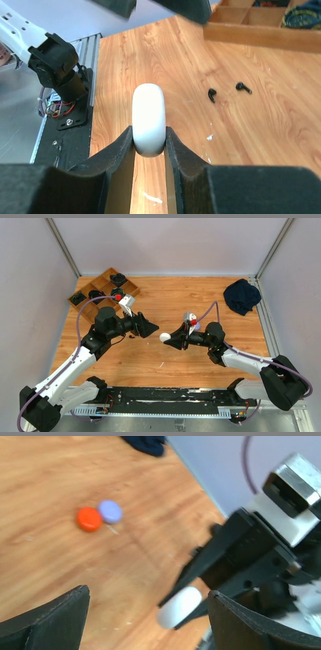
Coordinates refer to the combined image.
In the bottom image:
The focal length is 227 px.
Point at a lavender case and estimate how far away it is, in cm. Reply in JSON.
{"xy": [110, 511], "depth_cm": 44.5}
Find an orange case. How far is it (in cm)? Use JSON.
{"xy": [89, 519], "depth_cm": 41.2}
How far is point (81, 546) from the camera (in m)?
0.41
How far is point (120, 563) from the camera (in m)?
0.44
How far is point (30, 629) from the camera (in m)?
0.08
